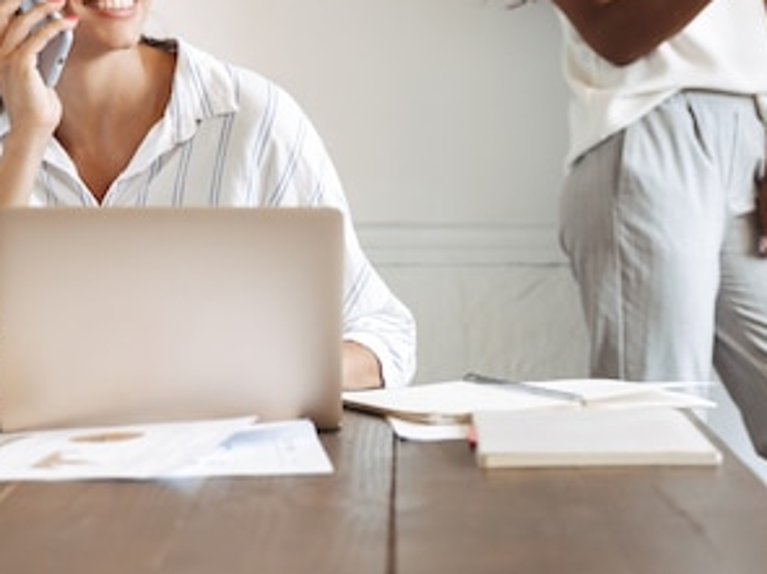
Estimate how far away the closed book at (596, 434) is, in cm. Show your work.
Edge pixels: (474, 445), (713, 441)
Actual size parallel to the image plane ≈ 20.3 cm
Size in the image = √((713 − 474)² + (445 − 441)²) = 239 px
Focal length ≈ 1960 px
Distance = focal length × actual size ÷ size in the image = 1960 × 20.3 ÷ 239 = 166.5 cm
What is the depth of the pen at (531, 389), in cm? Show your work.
Edge pixels: (463, 376), (584, 399)
Actual size parallel to the image plane ≈ 12.2 cm
Size in the image = √((584 − 463)² + (399 − 376)²) = 123 px
Distance = focal length × actual size ÷ size in the image = 1960 × 12.2 ÷ 123 = 194.4 cm
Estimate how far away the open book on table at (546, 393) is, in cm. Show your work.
Edge pixels: (342, 405), (707, 386)
Actual size parallel to the image plane ≈ 35.7 cm
Size in the image = √((707 − 342)² + (405 − 386)²) = 365 px
Distance = focal length × actual size ÷ size in the image = 1960 × 35.7 ÷ 365 = 191.7 cm
